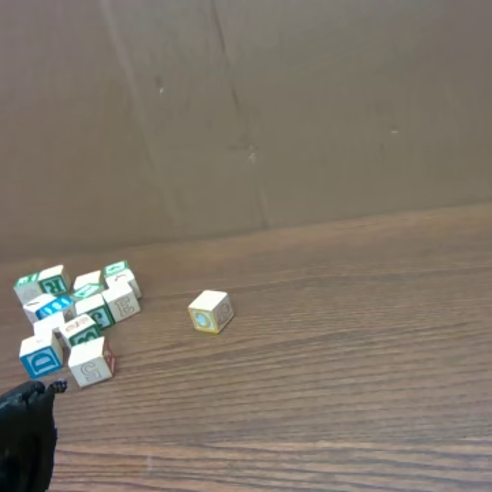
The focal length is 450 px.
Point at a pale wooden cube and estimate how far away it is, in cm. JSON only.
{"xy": [211, 309], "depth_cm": 43.2}
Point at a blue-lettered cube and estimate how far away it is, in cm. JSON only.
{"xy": [40, 347], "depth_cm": 43.0}
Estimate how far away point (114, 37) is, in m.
0.563
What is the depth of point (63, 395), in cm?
40.4
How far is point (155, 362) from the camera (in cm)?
42.2
